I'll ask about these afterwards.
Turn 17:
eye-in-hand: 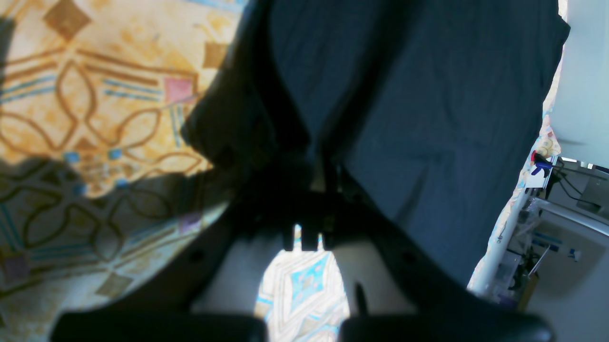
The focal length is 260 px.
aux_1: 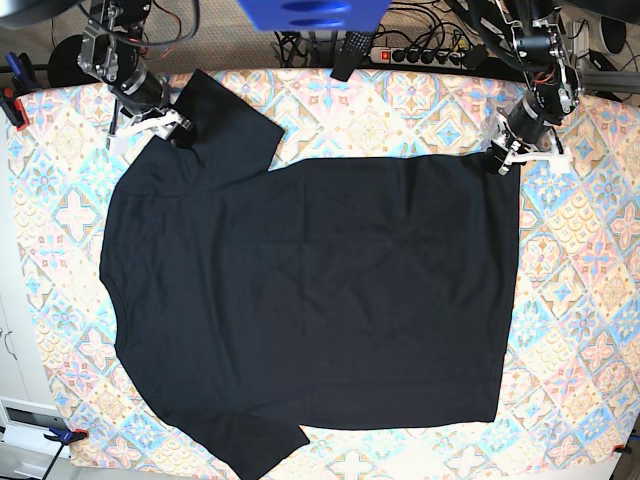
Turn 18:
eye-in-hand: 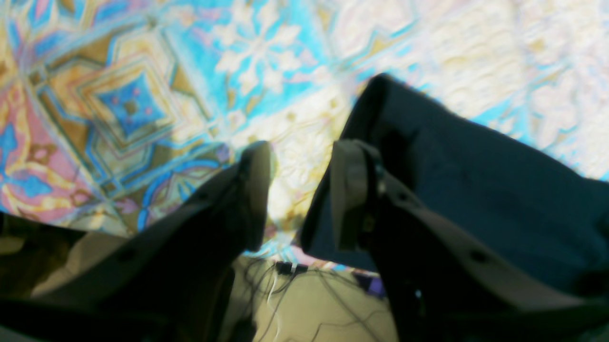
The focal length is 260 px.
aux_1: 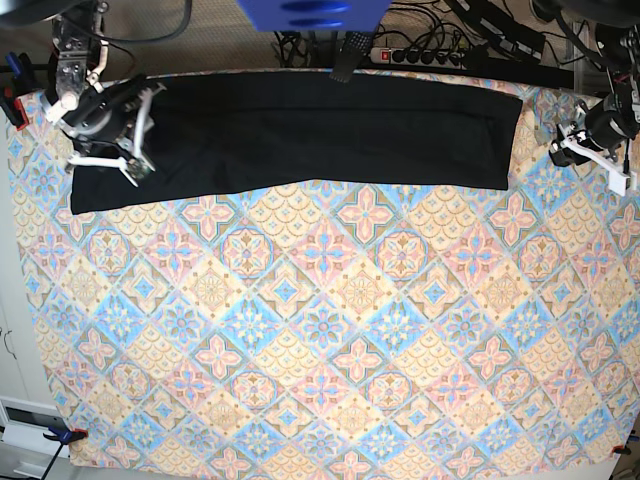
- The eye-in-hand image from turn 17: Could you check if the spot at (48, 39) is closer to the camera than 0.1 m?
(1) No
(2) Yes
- 2
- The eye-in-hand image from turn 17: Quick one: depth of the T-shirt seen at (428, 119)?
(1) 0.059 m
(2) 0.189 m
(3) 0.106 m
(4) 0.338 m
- 2
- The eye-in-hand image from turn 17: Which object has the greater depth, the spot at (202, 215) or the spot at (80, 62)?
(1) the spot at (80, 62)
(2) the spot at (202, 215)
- 2
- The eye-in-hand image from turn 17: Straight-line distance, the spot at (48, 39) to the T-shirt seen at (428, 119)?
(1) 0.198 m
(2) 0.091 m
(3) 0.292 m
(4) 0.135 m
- 1
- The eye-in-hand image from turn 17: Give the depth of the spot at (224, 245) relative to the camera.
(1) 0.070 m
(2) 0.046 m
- 1
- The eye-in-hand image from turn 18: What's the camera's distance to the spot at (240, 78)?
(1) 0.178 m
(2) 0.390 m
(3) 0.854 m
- 1
